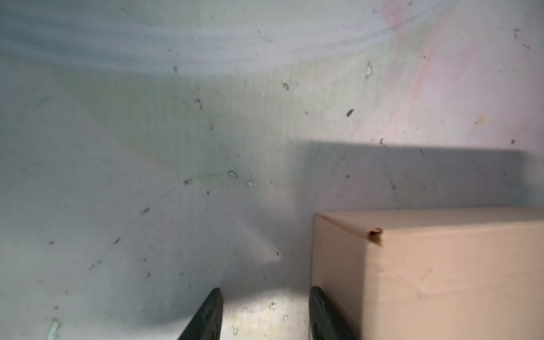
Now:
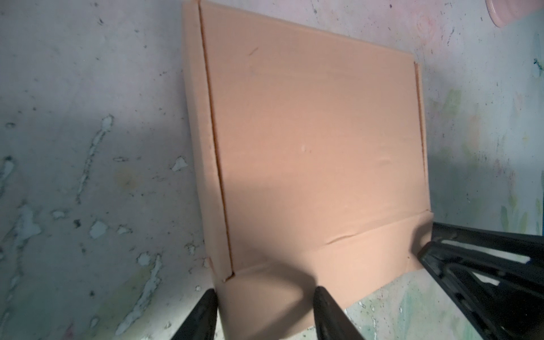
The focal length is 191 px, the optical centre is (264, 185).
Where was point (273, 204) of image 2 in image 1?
out of view
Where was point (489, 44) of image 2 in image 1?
out of view
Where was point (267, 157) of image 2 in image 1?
out of view
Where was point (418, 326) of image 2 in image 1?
out of view
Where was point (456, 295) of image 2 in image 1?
out of view
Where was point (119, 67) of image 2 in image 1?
[164, 313]
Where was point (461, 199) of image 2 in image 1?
out of view
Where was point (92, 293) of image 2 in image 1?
out of view
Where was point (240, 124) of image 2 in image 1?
out of view
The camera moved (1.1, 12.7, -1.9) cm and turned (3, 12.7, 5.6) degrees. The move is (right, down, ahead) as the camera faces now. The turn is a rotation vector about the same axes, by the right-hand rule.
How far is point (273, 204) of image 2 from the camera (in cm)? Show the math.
Match in image 1: out of view, so can't triangulate
Estimated depth ~ 8.6 cm
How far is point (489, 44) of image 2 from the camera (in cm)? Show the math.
Match in image 1: out of view, so can't triangulate
Estimated depth ~ 27.2 cm
